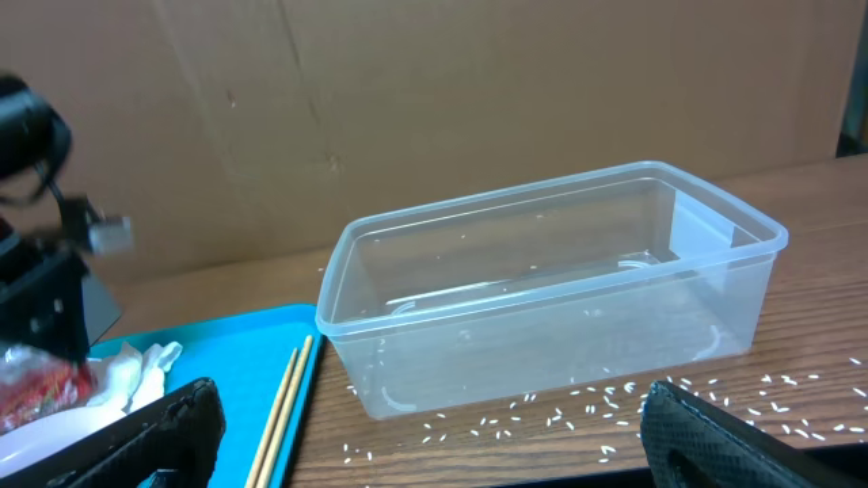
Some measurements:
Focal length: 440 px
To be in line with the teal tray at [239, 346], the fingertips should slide 20.3 centimeters to the left.
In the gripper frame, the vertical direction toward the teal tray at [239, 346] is down.
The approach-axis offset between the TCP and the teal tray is 30.1 centimeters.
